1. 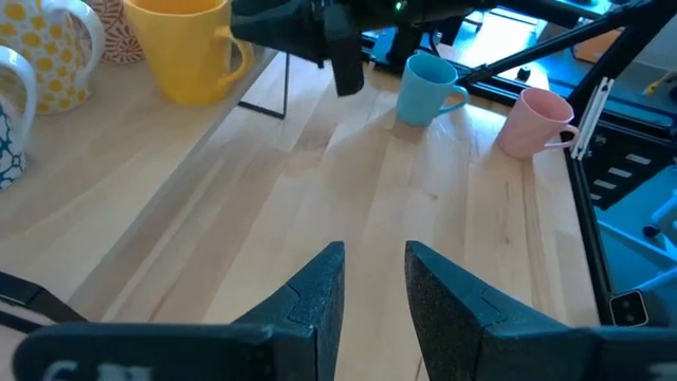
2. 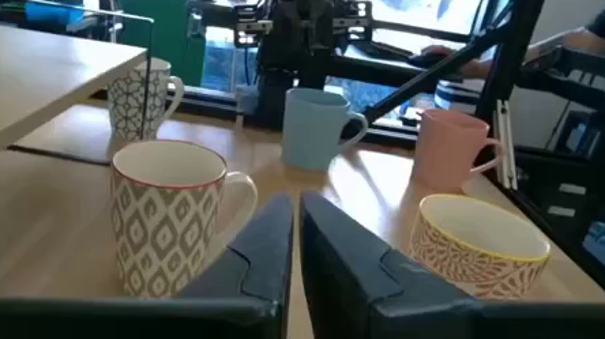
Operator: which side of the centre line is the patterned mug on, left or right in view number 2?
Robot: right
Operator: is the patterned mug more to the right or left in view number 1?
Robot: left
